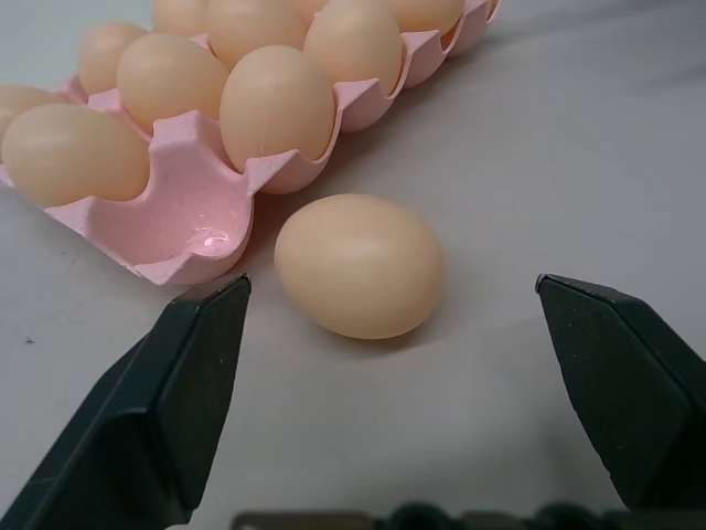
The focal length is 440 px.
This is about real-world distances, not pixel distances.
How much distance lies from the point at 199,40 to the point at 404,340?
163 millimetres

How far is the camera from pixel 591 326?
0.265ft

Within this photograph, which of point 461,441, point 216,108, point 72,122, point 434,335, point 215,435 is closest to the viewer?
point 215,435

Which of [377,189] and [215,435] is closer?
[215,435]

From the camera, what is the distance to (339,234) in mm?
112

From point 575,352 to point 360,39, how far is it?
0.130m

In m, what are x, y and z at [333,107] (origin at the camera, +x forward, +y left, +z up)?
(0.154, 0.007, 0.057)

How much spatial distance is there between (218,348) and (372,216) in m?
0.054

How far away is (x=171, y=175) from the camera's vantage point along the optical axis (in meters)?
0.152

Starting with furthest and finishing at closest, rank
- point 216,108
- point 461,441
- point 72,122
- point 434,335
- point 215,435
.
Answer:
point 216,108
point 72,122
point 434,335
point 461,441
point 215,435

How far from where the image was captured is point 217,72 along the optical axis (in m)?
0.171

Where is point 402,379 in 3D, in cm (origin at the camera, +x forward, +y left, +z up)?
(11.6, -1.3, -3.0)

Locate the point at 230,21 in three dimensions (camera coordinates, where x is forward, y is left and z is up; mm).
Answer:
(181, 52, 104)

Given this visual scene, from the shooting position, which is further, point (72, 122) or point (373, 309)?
point (72, 122)

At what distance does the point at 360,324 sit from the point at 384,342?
0.58 inches

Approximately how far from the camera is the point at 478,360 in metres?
0.115

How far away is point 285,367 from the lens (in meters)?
0.122

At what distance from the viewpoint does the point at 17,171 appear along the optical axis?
13.9cm

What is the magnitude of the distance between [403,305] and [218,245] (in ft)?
0.227

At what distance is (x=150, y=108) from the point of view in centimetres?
16.1

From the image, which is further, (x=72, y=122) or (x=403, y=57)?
(x=403, y=57)

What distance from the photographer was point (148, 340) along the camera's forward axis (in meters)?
0.068

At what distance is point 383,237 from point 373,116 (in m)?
0.081
